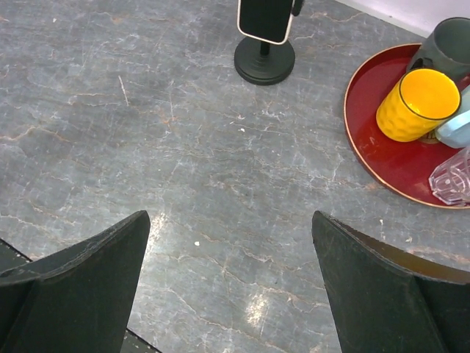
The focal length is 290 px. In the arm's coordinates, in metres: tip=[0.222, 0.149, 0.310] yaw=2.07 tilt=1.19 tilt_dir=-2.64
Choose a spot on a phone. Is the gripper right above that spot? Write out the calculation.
Phone: at (265, 20)
Going straight down, the gripper lands at: (235, 255)
Offset right in the image ≈ 0.044 m
Offset up in the image ≈ 0.292 m
Image right, in the arm's axes = (cos(yaw), sin(yaw)) = (cos(2.07), sin(2.07)) = (-0.479, 0.878)
Image up, in the arm's axes = (-sin(yaw), cos(yaw)) = (-0.878, -0.479)
Move = offset right × image right + offset up × image up = 0.044 × (-0.479, 0.878) + 0.292 × (-0.878, -0.479) = (-0.277, -0.101) m
New position = tip + move = (0.222, 0.149) + (-0.277, -0.101) = (-0.055, 0.048) m
Length of the move = √((-0.277)² + (-0.101)²) = 0.295 m
Lined up (within 0.02 m)? 0.295 ≥ 0.02, so no
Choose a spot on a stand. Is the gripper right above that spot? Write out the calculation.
Stand: at (265, 65)
Going straight down, the gripper lands at: (235, 255)
Offset right in the image ≈ 0.057 m
Offset up in the image ≈ 0.326 m
Image right, in the arm's axes = (cos(yaw), sin(yaw)) = (cos(2.07), sin(2.07)) = (-0.479, 0.878)
Image up, in the arm's axes = (-sin(yaw), cos(yaw)) = (-0.878, -0.479)
Move = offset right × image right + offset up × image up = 0.057 × (-0.479, 0.878) + 0.326 × (-0.878, -0.479) = (-0.314, -0.106) m
New position = tip + move = (0.222, 0.149) + (-0.314, -0.106) = (-0.092, 0.043) m
Length of the move = √((-0.314)² + (-0.106)²) = 0.331 m
Lined up (within 0.02 m)? 0.331 ≥ 0.02, so no
